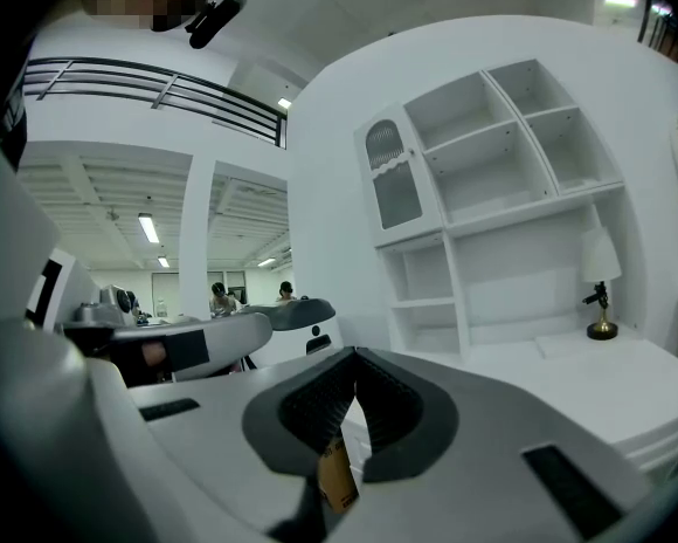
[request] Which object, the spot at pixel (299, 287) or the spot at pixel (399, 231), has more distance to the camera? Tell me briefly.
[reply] The spot at pixel (299, 287), it's more distant.
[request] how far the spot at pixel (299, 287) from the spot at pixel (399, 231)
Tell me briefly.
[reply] Best guess: 124.2 cm.
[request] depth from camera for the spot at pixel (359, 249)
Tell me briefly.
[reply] 113.9 cm.
